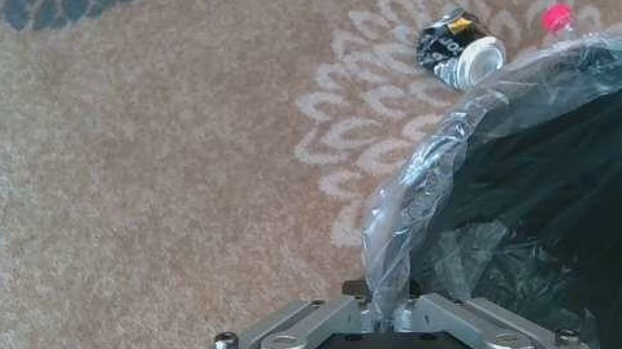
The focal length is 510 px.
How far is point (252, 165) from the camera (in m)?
0.528
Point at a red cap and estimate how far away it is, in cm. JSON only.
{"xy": [556, 18], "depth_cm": 58.1}
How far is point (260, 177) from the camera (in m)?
0.523
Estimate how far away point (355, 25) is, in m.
0.609
